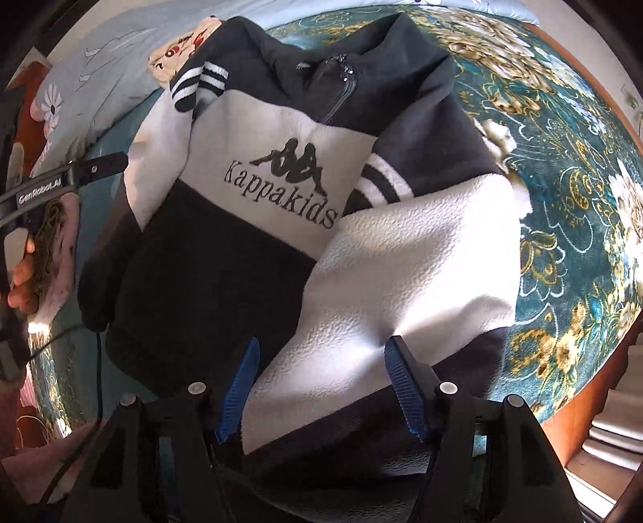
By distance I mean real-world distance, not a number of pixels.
Question: Please estimate how far pixel (248, 287) lies from pixel (364, 127).
Answer: Pixel (364, 127) lies at a distance from pixel (248, 287) of about 17.3 centimetres.

Question: Along the viewing direction, how far away is pixel (201, 210)?
Answer: Along the camera's viewing axis, pixel (201, 210) is 20.4 centimetres out.

Question: distance camera pixel (367, 352)
Answer: From the lens, pixel (367, 352) is about 11.7 centimetres away.

Question: Range to pixel (222, 411)?
Answer: Looking through the camera, pixel (222, 411) is about 6.4 centimetres away.

Question: Need depth of pixel (525, 340) from the camera.
Answer: The range from the camera to pixel (525, 340) is 15.2 centimetres.

